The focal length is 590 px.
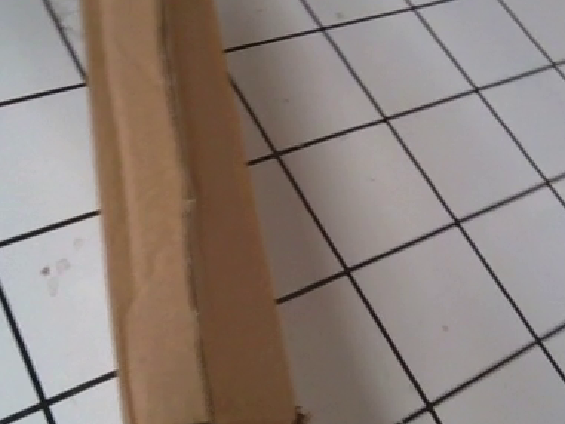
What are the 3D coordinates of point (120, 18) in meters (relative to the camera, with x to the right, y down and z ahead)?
(-0.061, -0.072, 0.226)

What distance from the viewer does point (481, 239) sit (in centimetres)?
42.7

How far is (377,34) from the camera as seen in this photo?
1.686 ft

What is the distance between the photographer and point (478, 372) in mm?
372

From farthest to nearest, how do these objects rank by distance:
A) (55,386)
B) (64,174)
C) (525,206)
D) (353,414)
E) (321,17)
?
(321,17), (525,206), (64,174), (353,414), (55,386)

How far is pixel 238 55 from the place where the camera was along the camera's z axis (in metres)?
0.464

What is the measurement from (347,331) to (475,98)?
0.820 ft

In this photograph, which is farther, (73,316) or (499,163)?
(499,163)

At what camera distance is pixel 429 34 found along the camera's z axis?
0.530 meters

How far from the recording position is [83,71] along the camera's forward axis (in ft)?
1.380

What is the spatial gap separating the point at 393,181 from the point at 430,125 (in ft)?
0.231

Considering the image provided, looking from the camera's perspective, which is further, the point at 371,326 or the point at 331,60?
the point at 331,60

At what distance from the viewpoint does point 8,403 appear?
29.8cm

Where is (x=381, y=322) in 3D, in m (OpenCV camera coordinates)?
(0.064, 0.072, 0.374)

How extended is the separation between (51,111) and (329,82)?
21.0 centimetres

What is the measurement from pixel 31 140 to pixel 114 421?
0.626ft

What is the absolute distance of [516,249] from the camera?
1.412ft

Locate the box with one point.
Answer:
(160, 194)
